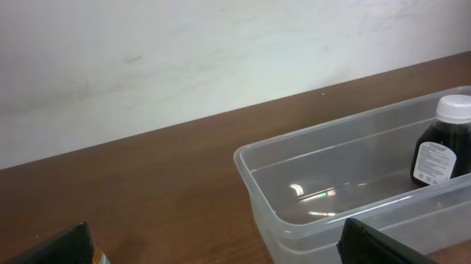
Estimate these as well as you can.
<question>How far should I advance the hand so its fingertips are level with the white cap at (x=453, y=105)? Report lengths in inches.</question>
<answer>7.0</answer>
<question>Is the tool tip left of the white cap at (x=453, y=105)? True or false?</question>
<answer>true</answer>
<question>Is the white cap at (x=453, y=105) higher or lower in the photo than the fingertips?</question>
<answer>higher</answer>
